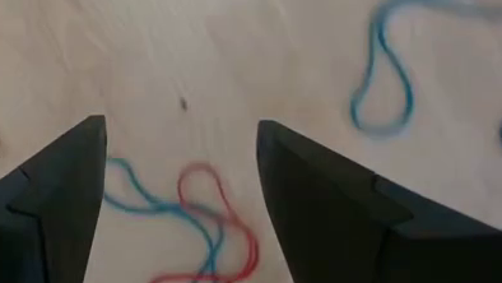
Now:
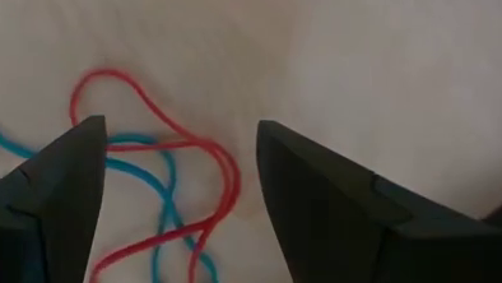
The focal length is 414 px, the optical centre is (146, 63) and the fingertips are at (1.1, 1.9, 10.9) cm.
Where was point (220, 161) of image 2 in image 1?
[250, 241]
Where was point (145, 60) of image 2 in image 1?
[227, 166]
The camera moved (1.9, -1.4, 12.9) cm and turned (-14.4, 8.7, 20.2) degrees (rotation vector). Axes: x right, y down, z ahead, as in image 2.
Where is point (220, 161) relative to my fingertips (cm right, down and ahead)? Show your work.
Same point in image 1: (250, 241)
Lens distortion: small
Without the rotation = (250, 241) rotated by (14.4, -8.7, -20.2) degrees = (214, 95)
Parallax in y = 95 - 161 = -66 px
Pixels from centre = 95 - 63 = 32 px
Depth = (focal length × move down - pixels from centre × move ahead) / parallax = (414 × (-1.4) - 32 × 12.9) / (-66) = (-579.6 - 412.8) / (-66) = -992.4 / (-66) = 15.0 cm
Right of the camera = (x - centre x) × depth / focal length = (220 - 146) × 15.0 / 414 = 2.7 cm
Down from the camera = (y - centre y) × depth / focal length = (161 - 63) × 15.0 / 414 = 3.6 cm
From the fingertips = (right, down, depth) - fingertips = (2.7, 3.6, 15.0) - (1.1, 1.9, 10.9) = (1.6, 1.7, 4.1) cm
Between the fingers? no
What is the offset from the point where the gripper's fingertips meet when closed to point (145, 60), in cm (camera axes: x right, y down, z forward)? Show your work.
Same point in image 1: (227, 166)
Lens distortion: small
Without the rotation = (227, 166) rotated by (14.4, -8.7, -20.2) degrees = (174, 39)
Parallax in x = 174 - 145 = 29 px
Pixels from centre = 174 - 146 = 28 px
Depth = (focal length × move right - pixels from centre × move ahead) / parallax = (414 × 1.9 - 28 × 12.9) / 29 = (786.6 - 361.2) / 29 = 425.4 / 29 = 14.7 cm
Right of the camera = (x - centre x) × depth / focal length = (145 - 146) × 14.7 / 414 = 0.0 cm
Down from the camera = (y - centre y) × depth / focal length = (60 - 63) × 14.7 / 414 = -0.1 cm
From the fingertips = (right, down, depth) - fingertips = (0.0, -0.1, 14.7) - (1.1, 1.9, 10.9) = (-1.1, -2.0, 3.8) cm
Between the fingers? no
